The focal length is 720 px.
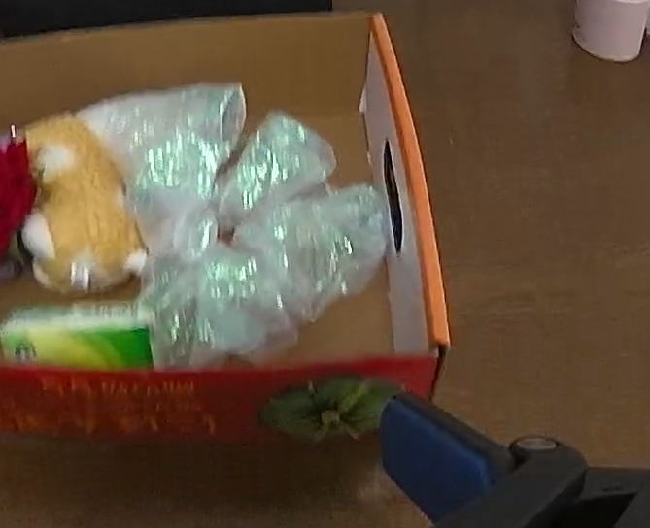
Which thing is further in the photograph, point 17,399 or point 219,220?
point 219,220

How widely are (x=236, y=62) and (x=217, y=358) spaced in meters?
0.198

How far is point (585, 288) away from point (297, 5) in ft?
0.912

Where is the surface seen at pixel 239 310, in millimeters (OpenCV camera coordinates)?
(-35, 19, 300)

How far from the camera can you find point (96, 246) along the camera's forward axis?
0.324m

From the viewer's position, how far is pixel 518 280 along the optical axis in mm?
362

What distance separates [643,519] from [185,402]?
21.1cm

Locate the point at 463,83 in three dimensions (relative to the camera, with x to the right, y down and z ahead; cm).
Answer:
(9.7, -11.8, 47.2)

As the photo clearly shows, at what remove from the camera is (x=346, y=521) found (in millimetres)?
283

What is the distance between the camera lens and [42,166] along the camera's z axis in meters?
0.336

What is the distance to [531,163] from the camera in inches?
16.49

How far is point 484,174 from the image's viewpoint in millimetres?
414

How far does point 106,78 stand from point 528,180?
25.9cm

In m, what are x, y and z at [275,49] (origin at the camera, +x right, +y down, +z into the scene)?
(-0.026, -0.125, 0.409)

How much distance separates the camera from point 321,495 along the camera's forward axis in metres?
0.290

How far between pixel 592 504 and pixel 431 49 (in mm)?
454

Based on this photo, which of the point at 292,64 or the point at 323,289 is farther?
the point at 292,64

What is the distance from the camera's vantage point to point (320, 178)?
351 millimetres

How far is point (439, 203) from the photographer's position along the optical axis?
0.400 m

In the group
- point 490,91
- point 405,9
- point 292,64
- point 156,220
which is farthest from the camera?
point 405,9

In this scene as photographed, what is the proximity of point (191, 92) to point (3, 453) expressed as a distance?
19.6 centimetres

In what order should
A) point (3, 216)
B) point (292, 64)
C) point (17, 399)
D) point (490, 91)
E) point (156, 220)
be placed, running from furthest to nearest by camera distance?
1. point (490, 91)
2. point (292, 64)
3. point (156, 220)
4. point (3, 216)
5. point (17, 399)

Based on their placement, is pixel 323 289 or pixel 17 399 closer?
pixel 17 399
